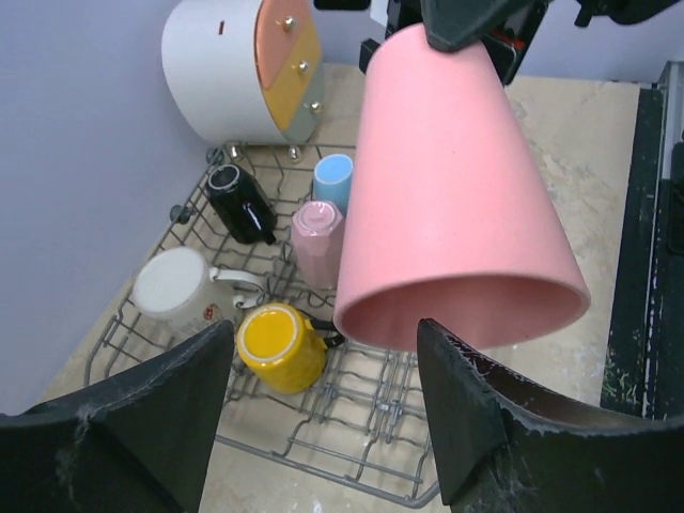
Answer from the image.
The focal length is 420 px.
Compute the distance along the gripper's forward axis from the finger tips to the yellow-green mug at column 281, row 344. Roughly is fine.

16 cm.

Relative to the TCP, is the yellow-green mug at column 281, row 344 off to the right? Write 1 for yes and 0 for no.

0

